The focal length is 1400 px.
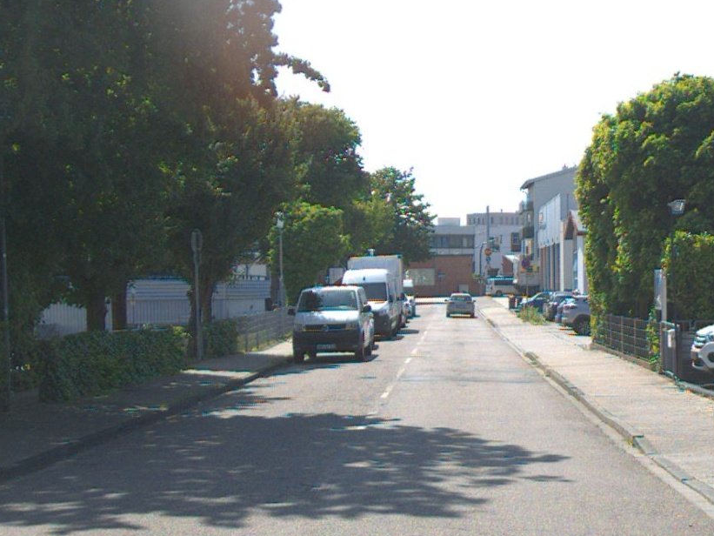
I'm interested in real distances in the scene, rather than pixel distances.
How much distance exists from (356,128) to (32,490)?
67.0 metres

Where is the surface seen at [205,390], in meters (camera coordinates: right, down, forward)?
(-2.76, 2.14, 26.13)

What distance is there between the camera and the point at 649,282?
103 ft

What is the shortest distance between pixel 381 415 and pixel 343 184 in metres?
56.4

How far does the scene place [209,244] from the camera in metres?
38.3

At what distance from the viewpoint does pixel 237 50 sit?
73.3ft

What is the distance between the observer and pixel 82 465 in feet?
51.0

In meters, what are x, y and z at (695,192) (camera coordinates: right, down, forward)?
(7.28, -1.56, 29.77)

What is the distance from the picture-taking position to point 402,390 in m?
25.6

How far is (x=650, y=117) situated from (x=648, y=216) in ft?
7.36

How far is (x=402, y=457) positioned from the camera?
1479cm

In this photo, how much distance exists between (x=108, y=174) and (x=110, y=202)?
2923 millimetres

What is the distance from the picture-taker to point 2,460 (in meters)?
15.5

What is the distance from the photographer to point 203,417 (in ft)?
69.9

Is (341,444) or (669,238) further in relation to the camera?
(669,238)

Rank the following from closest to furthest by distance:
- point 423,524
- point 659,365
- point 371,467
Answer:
1. point 423,524
2. point 371,467
3. point 659,365

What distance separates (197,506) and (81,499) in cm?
141

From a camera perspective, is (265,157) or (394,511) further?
(265,157)

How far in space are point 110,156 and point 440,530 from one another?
13.5 m

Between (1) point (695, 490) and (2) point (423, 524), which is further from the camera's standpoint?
(1) point (695, 490)

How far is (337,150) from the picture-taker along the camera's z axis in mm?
77250

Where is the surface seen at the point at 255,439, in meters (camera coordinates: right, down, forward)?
(-1.23, 1.99, 17.29)

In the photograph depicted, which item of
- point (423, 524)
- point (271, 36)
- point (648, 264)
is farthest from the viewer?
point (648, 264)
